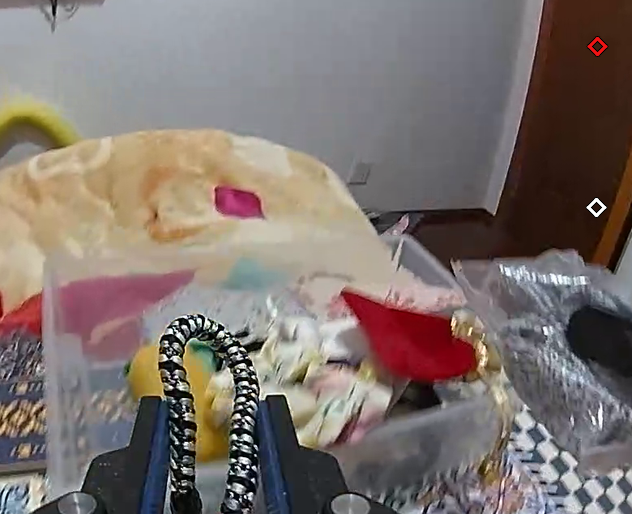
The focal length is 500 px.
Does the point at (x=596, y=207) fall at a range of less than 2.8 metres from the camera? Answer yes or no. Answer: yes
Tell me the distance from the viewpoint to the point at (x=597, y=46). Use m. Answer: 1.80 metres
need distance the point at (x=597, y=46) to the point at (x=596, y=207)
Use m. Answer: 0.70 metres
